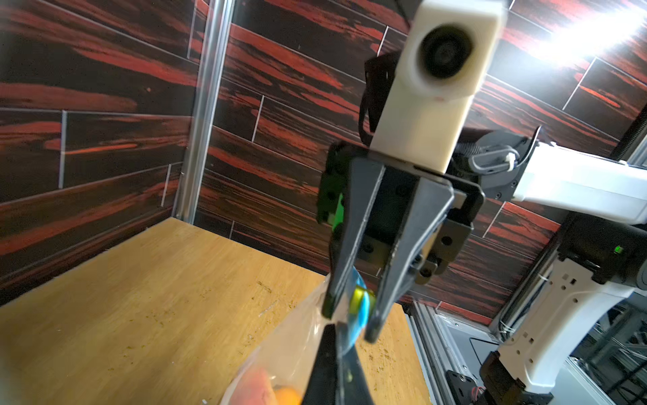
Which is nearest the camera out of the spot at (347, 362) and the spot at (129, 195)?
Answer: Closer: the spot at (347, 362)
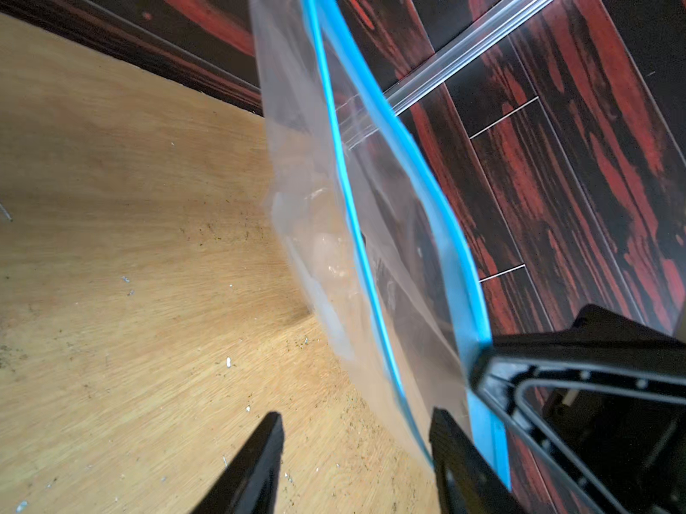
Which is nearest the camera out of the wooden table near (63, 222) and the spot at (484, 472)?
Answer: Closer: the spot at (484, 472)
